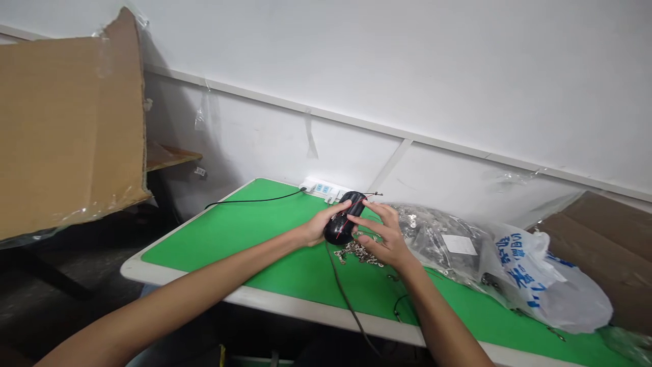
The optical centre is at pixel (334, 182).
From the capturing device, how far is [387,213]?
30.0 cm

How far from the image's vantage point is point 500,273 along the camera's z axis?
34.6 centimetres

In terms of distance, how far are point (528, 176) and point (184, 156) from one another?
1.089 metres

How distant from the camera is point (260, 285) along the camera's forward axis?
0.908 ft

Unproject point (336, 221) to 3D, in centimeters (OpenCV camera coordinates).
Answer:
(0.4, 10.5, 32.6)

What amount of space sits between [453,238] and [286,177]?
0.585 m

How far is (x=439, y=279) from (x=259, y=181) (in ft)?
2.057

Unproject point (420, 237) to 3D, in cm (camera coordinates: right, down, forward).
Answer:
(23.1, 19.6, 43.5)

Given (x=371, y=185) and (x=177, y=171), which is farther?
(x=177, y=171)

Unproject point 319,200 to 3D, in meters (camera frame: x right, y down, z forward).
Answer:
(-0.051, 0.075, 0.524)

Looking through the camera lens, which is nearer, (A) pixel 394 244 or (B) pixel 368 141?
(A) pixel 394 244

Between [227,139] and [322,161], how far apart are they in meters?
0.332

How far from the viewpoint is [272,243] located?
10.89 inches

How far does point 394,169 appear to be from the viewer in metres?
0.516

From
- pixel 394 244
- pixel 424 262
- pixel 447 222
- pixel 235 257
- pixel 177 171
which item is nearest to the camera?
pixel 235 257

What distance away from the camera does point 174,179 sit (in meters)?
0.697

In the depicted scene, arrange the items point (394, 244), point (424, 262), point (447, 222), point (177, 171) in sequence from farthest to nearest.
1. point (177, 171)
2. point (447, 222)
3. point (424, 262)
4. point (394, 244)

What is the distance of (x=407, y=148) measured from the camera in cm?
46.3

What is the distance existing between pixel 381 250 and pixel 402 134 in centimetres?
38.4

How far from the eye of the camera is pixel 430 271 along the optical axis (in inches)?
15.57

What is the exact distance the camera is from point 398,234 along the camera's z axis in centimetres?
29.1

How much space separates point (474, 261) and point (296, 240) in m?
0.489

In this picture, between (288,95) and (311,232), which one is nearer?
(311,232)
